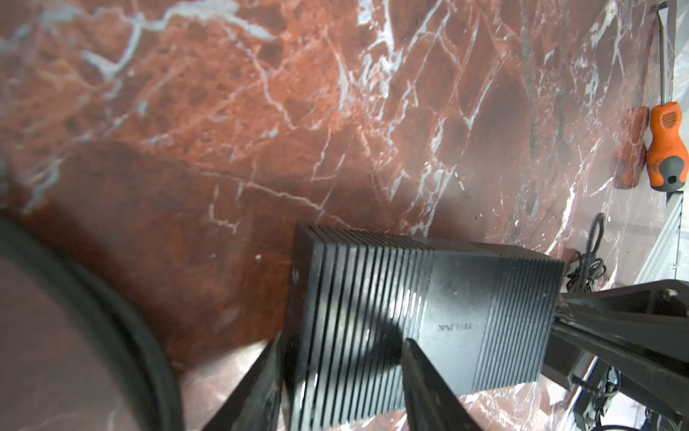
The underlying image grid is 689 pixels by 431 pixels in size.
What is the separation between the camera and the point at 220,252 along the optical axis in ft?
0.291

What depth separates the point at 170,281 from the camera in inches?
3.26

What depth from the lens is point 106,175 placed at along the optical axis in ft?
0.233

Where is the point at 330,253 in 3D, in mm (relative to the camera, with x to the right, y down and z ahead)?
(-4, 12, 80)

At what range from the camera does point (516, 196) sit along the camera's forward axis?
0.582ft

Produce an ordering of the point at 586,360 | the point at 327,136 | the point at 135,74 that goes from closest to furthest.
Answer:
the point at 135,74
the point at 327,136
the point at 586,360

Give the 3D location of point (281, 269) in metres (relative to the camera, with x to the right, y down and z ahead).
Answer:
(-0.025, 0.021, 0.101)

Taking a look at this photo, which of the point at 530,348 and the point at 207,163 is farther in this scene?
the point at 530,348

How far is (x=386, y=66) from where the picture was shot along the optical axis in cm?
10.9

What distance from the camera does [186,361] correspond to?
0.089 metres

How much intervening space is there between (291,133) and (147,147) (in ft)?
0.151

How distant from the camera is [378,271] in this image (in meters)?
0.088

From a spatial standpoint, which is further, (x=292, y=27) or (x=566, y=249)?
(x=566, y=249)

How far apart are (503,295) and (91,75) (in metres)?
0.167

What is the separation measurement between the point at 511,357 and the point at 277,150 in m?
0.147

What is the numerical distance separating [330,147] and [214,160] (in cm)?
4.4

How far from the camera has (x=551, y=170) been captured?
0.195m
